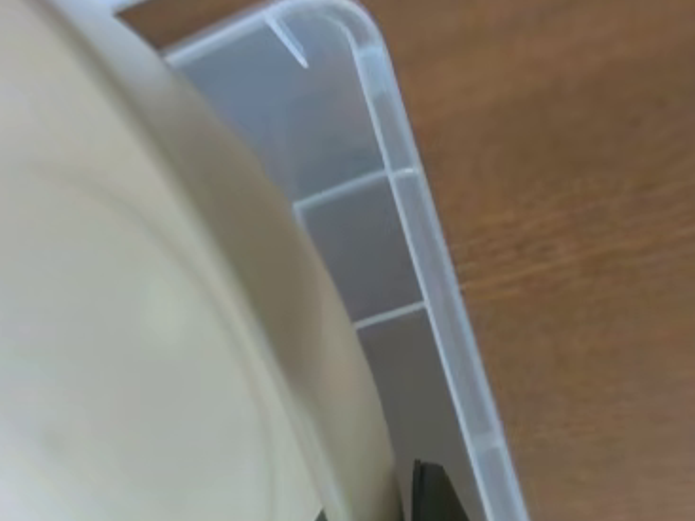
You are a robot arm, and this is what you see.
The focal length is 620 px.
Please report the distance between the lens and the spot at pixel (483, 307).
approximately 11.5 in
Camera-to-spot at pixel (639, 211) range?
approximately 10.9 in
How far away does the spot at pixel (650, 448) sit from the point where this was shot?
approximately 10.2 in
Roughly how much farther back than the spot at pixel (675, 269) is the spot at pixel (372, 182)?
approximately 2.0 in
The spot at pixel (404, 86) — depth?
approximately 12.8 in
